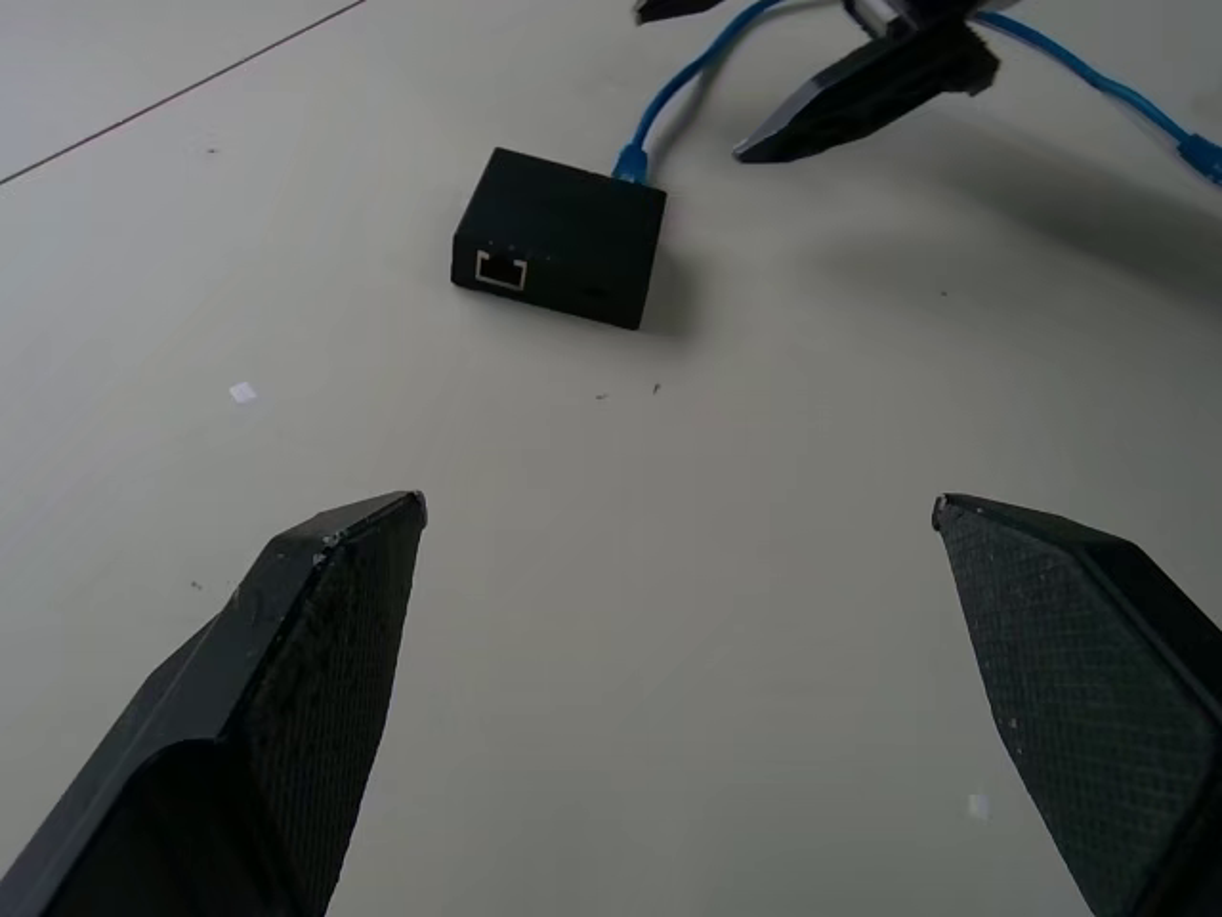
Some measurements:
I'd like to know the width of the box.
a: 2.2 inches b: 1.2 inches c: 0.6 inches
a
